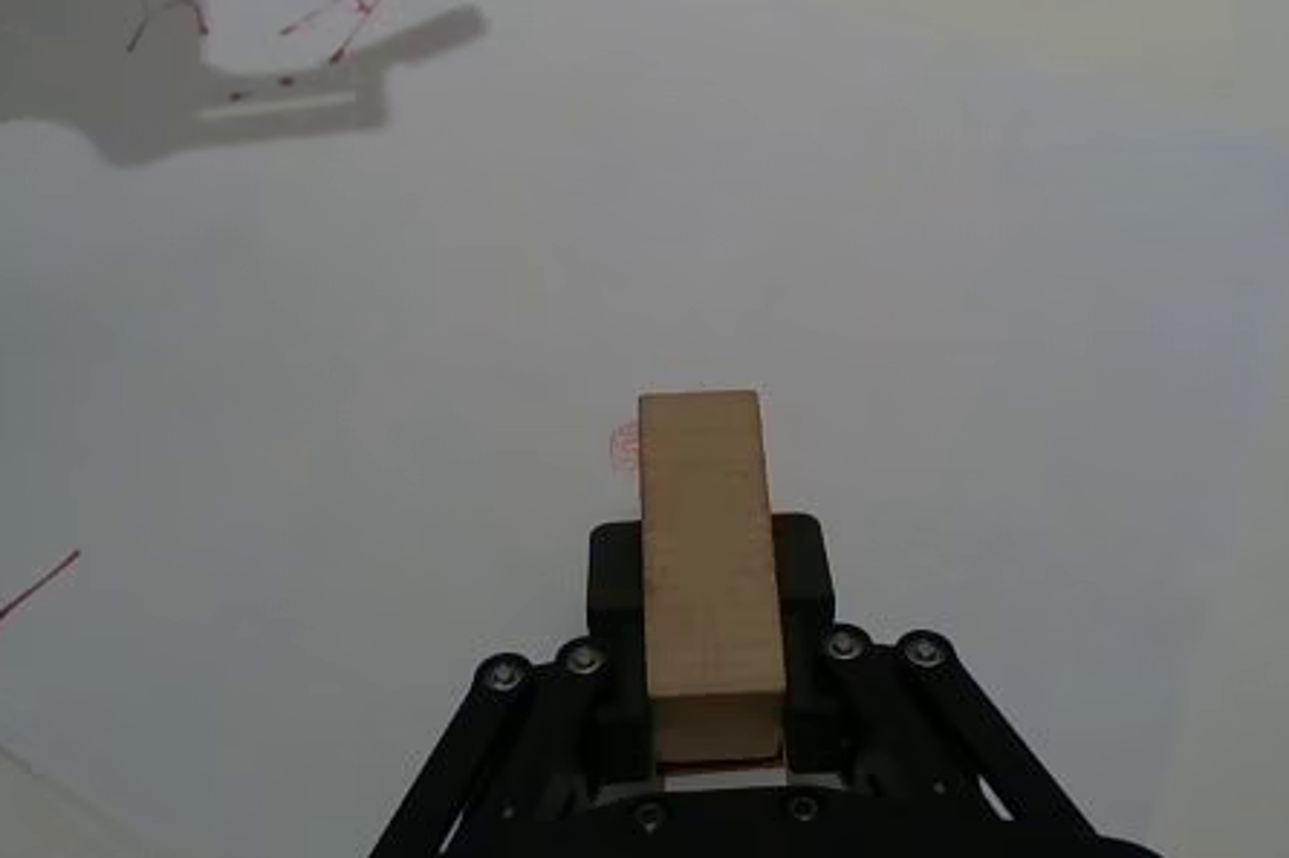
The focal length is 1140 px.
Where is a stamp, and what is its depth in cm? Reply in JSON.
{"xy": [709, 559], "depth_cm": 15.3}
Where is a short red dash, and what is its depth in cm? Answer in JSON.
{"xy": [15, 599], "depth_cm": 17.9}
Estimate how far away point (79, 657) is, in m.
0.173
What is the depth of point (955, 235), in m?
0.213
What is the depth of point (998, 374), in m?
0.197
